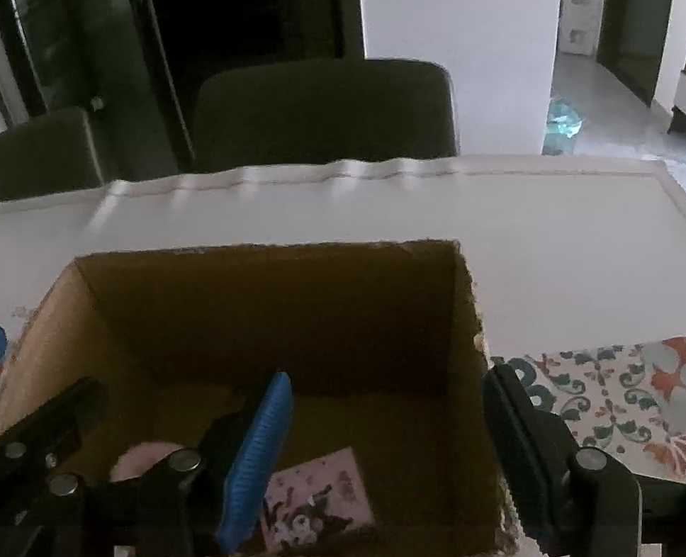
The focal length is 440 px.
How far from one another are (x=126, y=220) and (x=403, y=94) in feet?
1.30

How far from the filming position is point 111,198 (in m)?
0.57

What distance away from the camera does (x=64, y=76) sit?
1.39 meters

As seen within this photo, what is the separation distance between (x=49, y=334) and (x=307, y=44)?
1.38 metres

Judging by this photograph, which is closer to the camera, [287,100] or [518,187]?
[518,187]

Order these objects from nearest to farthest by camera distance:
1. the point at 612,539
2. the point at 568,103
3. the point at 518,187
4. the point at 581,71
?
the point at 612,539, the point at 518,187, the point at 568,103, the point at 581,71

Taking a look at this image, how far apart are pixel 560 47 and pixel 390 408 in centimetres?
346.5

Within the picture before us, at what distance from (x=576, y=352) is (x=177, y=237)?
1.409 feet

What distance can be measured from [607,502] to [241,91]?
60.7 cm

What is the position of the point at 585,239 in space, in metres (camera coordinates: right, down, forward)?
(0.247, -0.039, 0.399)

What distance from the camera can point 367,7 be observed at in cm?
108.1

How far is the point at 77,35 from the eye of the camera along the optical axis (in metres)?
1.26

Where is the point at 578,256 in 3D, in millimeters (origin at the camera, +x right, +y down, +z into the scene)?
(230, -20, 384)

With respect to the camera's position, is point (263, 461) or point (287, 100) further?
point (287, 100)

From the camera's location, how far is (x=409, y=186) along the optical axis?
49.3 centimetres

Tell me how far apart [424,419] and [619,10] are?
3.46 m

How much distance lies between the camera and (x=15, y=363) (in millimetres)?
181

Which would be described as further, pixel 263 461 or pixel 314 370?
pixel 314 370

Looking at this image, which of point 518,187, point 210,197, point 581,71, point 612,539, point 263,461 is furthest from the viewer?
point 581,71

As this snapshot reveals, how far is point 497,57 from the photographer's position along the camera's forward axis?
3.769 feet

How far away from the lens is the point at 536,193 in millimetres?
458

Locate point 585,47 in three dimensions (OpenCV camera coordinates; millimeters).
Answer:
(1855, -1803, 2665)

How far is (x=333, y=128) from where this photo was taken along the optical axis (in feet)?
1.80
